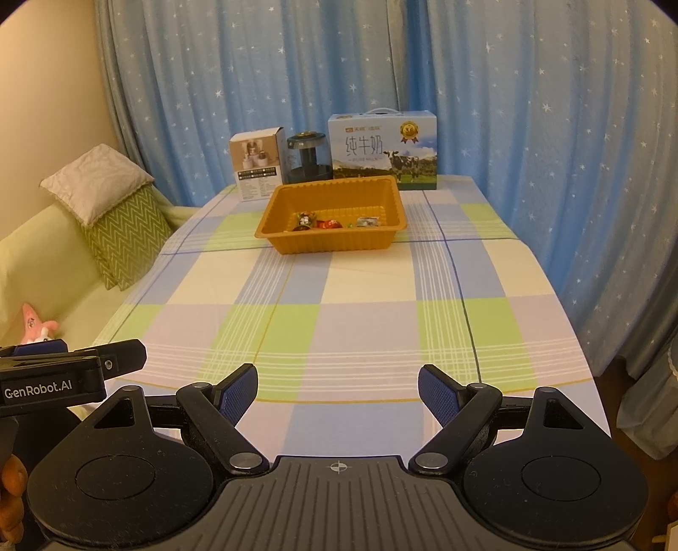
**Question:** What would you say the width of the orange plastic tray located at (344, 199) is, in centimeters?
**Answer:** ~27.3 centimeters.

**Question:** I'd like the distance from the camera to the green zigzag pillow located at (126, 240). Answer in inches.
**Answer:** ~45.4 inches.

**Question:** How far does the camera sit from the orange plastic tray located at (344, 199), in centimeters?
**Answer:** ~70.3 centimeters.

